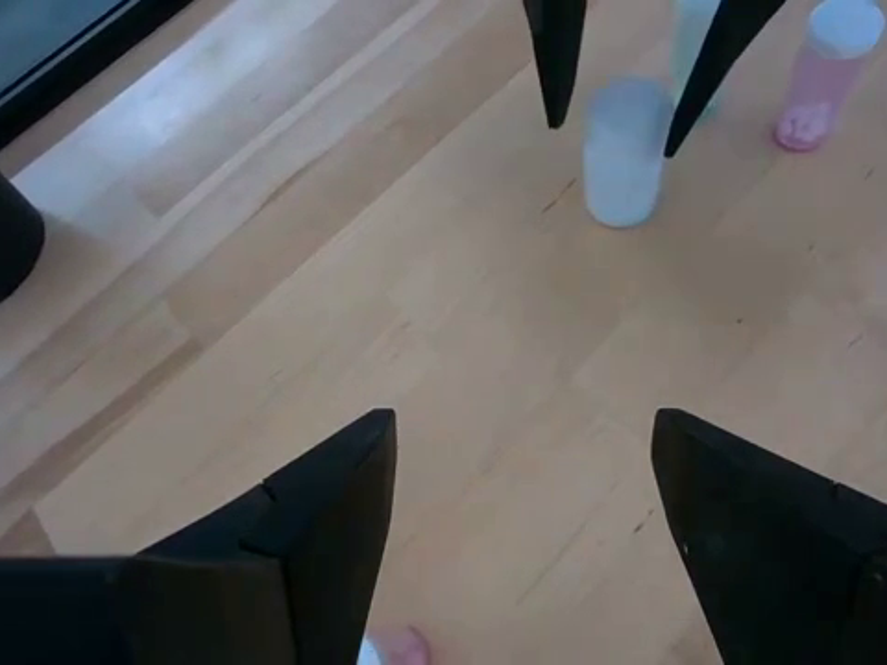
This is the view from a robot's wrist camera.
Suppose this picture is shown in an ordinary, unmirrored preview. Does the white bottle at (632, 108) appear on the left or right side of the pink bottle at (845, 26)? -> left
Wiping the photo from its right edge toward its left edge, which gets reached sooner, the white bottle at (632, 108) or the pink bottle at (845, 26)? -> the pink bottle
